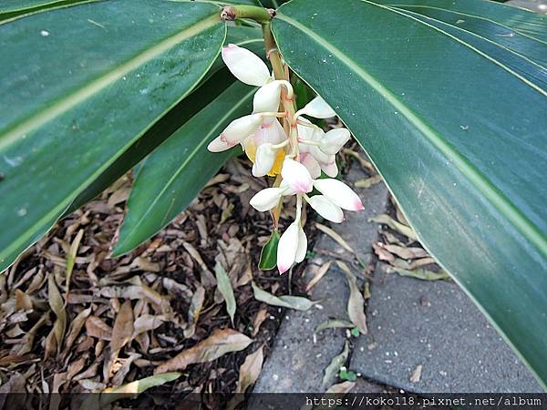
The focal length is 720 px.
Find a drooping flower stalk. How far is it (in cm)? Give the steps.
Location: (284, 142)
Endpoints: (239, 5), (303, 259)
Size in pixels = √((303 − 239)² + (259 − 5)²) = 262 px
Physical size ≈ 18.5 cm
Distance = focal length × physical size / size in pixels = 720 × 18.5 / 262 = 50.8 cm
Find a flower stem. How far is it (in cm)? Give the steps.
Location: (283, 94)
Endpoints: (267, 22), (297, 154)
Size in pixels = √((297 − 267)² + (154 − 22)²) = 135 px
Physical size ≈ 10.1 cm
Distance = focal length × physical size / size in pixels = 720 × 10.1 / 135 = 53.9 cm
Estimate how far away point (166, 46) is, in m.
0.481
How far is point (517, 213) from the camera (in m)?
0.447
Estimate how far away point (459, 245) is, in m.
0.448
